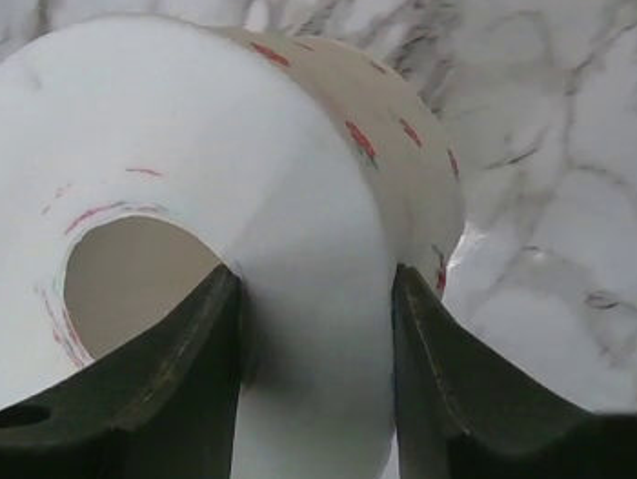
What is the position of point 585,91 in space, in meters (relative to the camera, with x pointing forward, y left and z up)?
(0.281, -0.108, 0.060)

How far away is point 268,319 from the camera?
139 millimetres

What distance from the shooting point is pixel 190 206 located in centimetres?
13.6

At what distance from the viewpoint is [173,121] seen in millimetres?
131

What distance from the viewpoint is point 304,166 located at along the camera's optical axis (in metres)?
0.127

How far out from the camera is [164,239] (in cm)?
15.5

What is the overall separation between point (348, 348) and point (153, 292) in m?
0.050

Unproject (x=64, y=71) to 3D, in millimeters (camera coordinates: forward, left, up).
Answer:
(134, 48, 32)

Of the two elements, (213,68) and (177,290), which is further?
(177,290)

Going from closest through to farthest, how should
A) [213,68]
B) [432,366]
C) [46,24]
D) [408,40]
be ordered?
[432,366], [213,68], [408,40], [46,24]

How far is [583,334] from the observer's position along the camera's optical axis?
0.998 feet

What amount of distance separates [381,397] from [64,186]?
0.243 ft

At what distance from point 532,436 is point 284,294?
0.099 meters

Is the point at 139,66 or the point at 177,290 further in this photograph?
the point at 177,290

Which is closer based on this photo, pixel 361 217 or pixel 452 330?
pixel 452 330

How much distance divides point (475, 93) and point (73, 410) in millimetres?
260

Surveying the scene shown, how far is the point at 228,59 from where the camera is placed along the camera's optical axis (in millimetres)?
125

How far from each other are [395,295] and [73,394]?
5.9 cm

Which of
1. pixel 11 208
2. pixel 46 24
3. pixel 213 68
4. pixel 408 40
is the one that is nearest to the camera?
pixel 213 68

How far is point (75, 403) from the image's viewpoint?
8.1 cm

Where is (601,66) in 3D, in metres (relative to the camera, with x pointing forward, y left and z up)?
(0.275, -0.113, 0.069)

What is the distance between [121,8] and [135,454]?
1.268ft

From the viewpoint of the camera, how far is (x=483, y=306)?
327 mm
